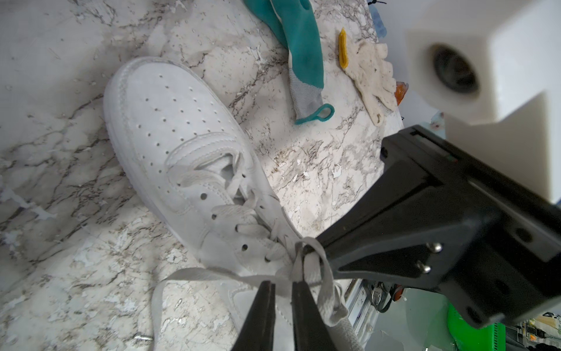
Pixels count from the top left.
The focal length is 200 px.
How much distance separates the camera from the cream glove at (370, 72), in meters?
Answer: 0.382
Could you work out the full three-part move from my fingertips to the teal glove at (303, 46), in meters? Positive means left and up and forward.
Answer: [-0.025, 0.115, 0.225]
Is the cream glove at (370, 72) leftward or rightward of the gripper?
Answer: right
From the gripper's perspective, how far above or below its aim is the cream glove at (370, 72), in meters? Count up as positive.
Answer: 0.088
